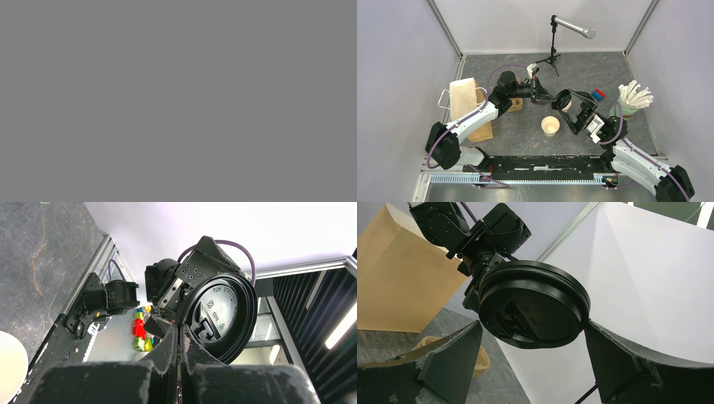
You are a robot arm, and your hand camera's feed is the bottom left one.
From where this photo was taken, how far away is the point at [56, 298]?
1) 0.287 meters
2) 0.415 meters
2)
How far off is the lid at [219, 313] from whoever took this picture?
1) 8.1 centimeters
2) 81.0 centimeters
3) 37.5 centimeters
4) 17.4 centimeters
4)
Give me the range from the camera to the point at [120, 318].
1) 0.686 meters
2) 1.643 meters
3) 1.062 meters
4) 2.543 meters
1)
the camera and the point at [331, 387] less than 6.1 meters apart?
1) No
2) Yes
2)
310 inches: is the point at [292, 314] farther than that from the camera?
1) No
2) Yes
1)
